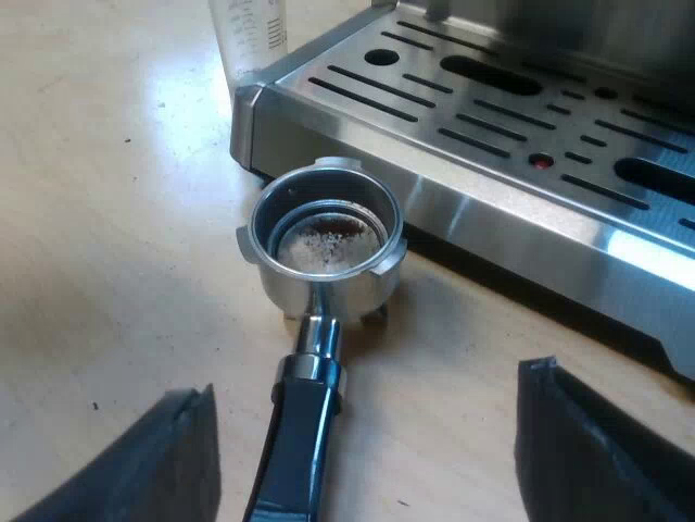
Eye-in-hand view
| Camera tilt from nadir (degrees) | 46 |
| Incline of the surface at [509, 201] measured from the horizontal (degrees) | 27 |
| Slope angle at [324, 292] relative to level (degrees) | 87 |
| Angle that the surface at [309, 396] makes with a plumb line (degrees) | 77 |
